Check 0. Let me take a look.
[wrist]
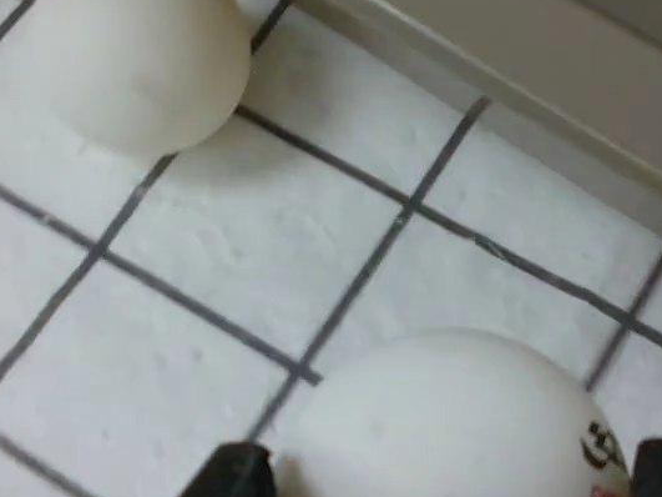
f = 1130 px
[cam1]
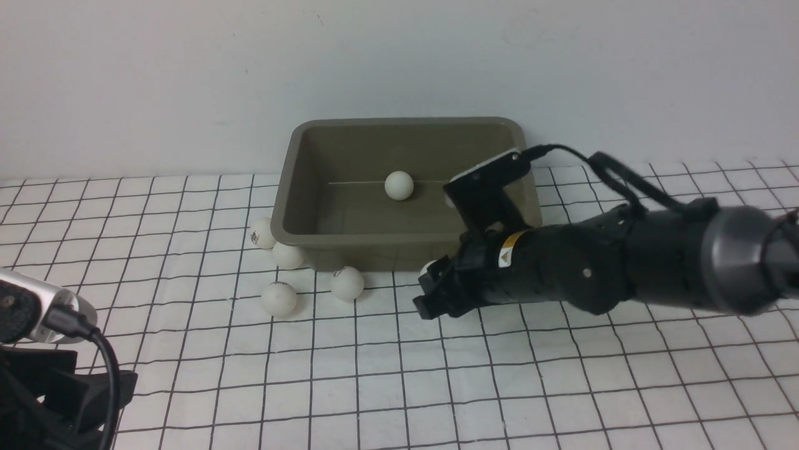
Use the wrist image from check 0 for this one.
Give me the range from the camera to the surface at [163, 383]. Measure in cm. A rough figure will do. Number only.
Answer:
21
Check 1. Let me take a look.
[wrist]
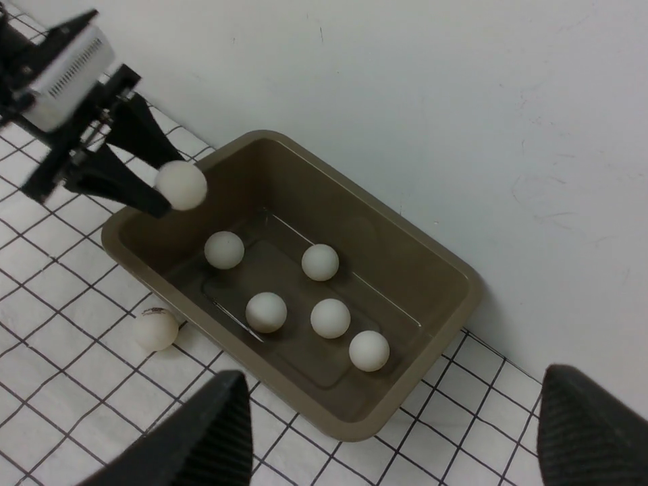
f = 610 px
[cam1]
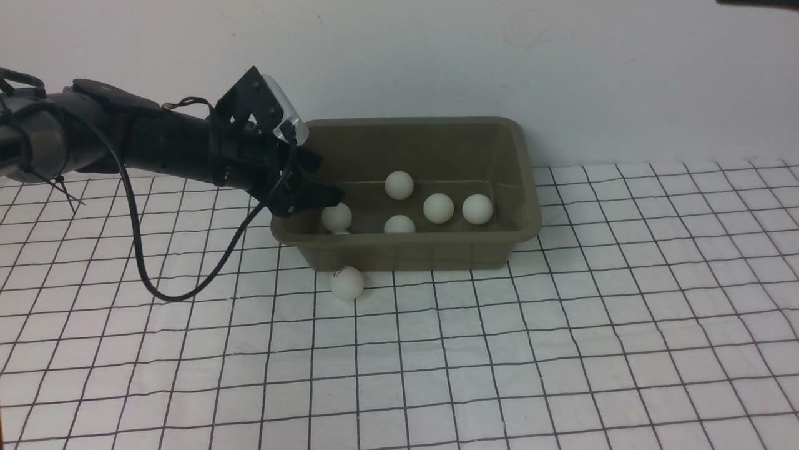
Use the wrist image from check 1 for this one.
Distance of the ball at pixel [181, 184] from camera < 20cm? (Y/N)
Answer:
N
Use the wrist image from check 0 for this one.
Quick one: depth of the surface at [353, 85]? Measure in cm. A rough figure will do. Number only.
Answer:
22
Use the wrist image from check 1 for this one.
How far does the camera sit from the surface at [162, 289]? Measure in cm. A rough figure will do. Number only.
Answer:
54
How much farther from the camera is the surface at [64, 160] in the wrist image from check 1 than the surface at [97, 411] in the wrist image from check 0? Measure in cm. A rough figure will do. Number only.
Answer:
25
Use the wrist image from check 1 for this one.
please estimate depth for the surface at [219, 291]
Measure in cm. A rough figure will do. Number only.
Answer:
65
